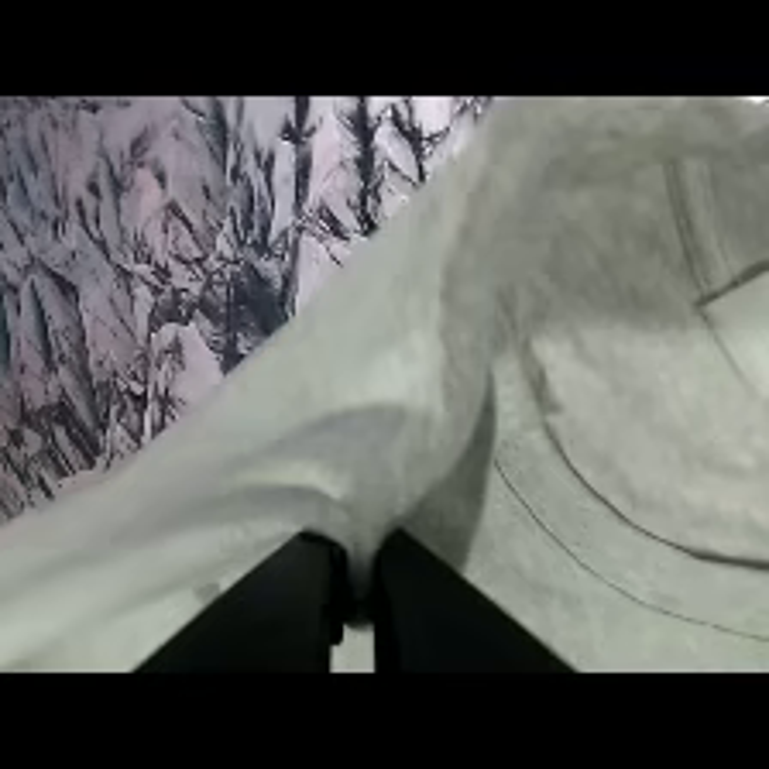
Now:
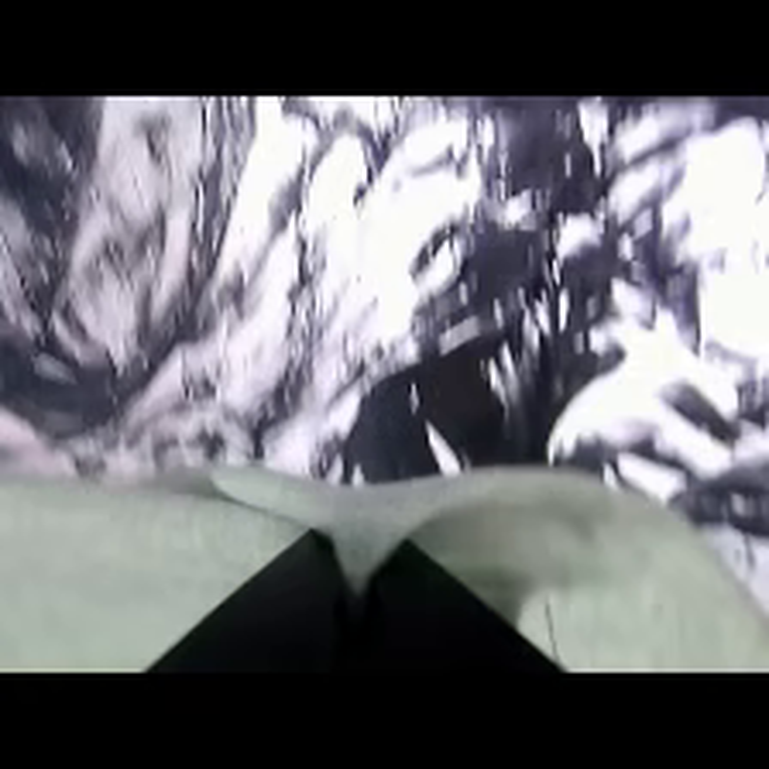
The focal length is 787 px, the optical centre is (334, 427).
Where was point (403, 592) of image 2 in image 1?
on the gripper
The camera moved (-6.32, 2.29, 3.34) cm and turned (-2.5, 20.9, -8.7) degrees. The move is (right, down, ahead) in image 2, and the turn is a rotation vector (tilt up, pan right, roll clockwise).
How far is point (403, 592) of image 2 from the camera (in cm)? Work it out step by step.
In image 1: it moves with the camera, so can't triangulate
Depth ≈ 12.3 cm
